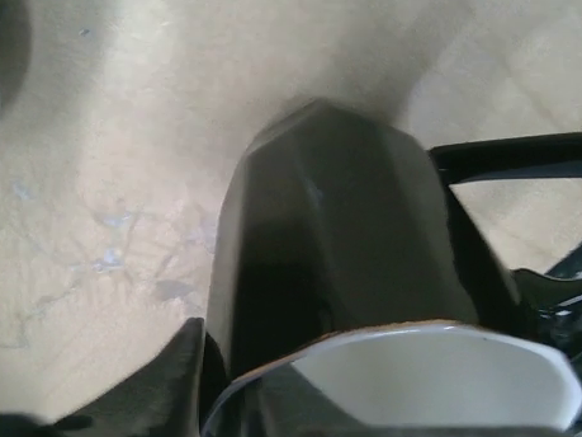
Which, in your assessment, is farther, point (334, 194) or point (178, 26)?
point (178, 26)

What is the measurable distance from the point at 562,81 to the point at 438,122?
0.144 ft

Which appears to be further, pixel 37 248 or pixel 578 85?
pixel 37 248

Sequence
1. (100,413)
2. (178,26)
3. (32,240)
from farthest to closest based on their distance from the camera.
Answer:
(32,240), (178,26), (100,413)

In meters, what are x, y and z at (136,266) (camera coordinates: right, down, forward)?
(-0.072, 0.022, 0.225)

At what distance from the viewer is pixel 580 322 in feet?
0.350

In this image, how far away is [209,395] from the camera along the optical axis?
101 mm

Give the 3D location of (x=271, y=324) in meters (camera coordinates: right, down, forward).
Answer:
(-0.004, 0.021, 0.097)

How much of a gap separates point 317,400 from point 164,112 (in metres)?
0.127

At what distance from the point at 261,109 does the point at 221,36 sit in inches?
1.17

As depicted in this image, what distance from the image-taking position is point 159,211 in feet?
0.674

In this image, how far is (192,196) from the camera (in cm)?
20.2

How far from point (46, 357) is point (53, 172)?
0.130 metres

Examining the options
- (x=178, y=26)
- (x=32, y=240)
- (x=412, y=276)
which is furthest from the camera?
(x=32, y=240)

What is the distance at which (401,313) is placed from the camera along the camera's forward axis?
0.090m

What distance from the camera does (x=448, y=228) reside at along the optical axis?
117 millimetres

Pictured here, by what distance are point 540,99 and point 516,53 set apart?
0.022 metres

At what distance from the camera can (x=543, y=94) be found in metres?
0.187

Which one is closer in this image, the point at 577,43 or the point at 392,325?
the point at 392,325

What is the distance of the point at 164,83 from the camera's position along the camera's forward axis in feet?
0.561

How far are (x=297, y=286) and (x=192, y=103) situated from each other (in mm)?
101

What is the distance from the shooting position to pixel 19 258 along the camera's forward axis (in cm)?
21.6

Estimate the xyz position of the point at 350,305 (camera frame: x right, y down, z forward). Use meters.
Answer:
(0.011, 0.016, 0.093)
